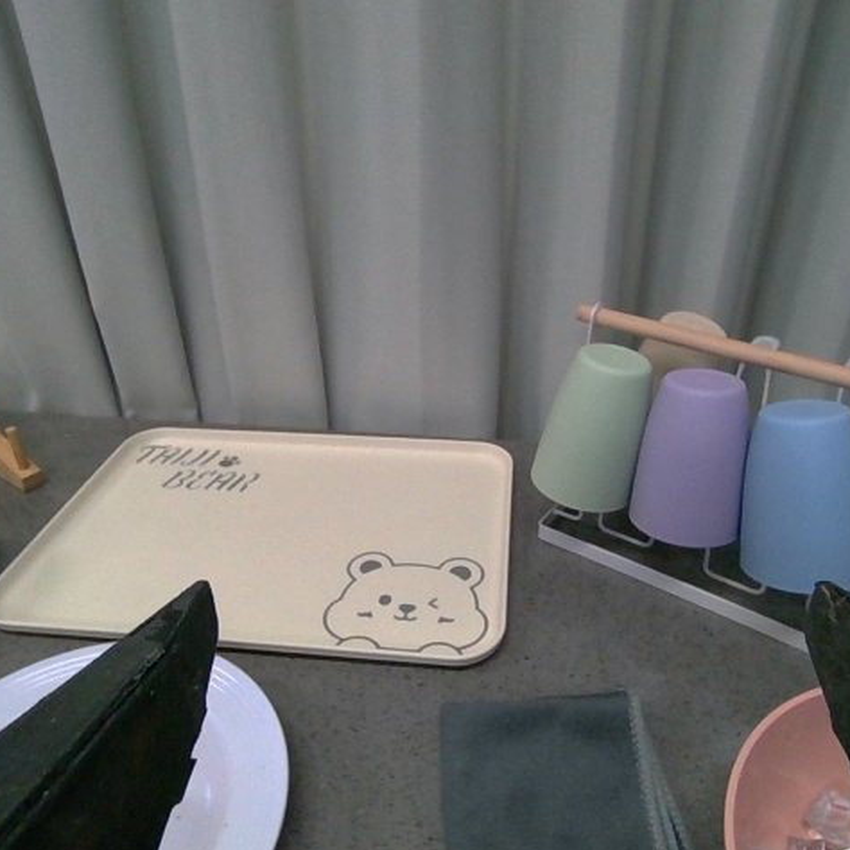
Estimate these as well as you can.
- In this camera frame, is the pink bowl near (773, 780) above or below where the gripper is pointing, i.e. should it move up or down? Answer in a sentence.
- Go down.
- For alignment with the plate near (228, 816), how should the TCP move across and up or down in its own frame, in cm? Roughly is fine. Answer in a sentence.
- That's 11 cm left and 27 cm down.
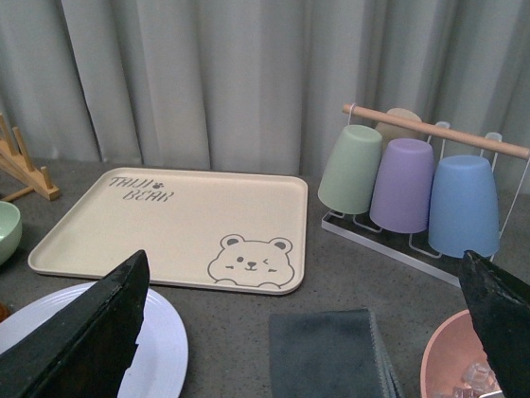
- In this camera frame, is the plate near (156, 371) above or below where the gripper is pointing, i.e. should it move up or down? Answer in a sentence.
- Go down.
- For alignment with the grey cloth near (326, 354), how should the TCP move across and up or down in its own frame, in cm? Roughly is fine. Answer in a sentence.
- That's 5 cm right and 28 cm down.
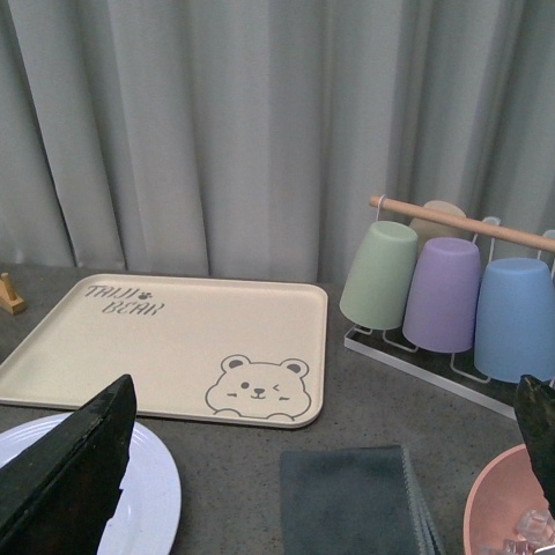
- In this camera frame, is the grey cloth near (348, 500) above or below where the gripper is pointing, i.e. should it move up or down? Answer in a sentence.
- Go down.
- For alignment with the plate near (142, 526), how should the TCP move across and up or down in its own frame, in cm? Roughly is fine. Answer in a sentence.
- That's 11 cm left and 27 cm down.
